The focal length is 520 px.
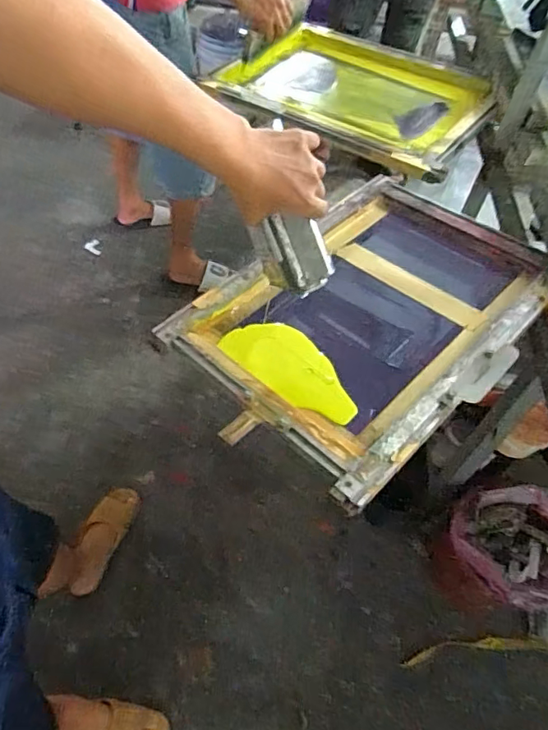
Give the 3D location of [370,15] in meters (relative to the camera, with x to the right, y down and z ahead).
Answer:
(0.337, -1.232, 1.840)

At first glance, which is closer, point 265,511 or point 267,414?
point 267,414

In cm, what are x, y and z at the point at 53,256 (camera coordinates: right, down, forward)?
(-83.2, -40.9, 193.0)

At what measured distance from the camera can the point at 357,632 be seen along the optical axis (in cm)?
126.2

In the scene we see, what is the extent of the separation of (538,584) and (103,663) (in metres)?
0.945

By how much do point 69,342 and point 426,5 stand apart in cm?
162.5

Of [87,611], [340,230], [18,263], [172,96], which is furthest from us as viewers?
[18,263]

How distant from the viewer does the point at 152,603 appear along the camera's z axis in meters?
1.250

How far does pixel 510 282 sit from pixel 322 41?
949 millimetres

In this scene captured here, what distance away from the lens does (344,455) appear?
654mm

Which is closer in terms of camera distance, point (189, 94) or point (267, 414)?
point (189, 94)

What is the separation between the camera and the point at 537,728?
1.170 m

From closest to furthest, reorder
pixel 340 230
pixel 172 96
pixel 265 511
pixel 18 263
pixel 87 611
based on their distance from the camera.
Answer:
1. pixel 172 96
2. pixel 340 230
3. pixel 87 611
4. pixel 265 511
5. pixel 18 263

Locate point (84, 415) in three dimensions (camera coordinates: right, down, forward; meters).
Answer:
(-0.563, 0.151, 1.519)

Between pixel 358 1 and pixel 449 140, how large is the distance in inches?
42.83

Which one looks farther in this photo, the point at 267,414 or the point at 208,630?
the point at 208,630

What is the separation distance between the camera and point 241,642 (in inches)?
48.36

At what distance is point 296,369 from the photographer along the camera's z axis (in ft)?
2.504

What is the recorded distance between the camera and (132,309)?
1773 mm

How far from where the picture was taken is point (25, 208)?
6.724 feet

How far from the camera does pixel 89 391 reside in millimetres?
1578

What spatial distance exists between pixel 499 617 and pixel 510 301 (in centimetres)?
87.9

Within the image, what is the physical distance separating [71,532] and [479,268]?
3.622 ft
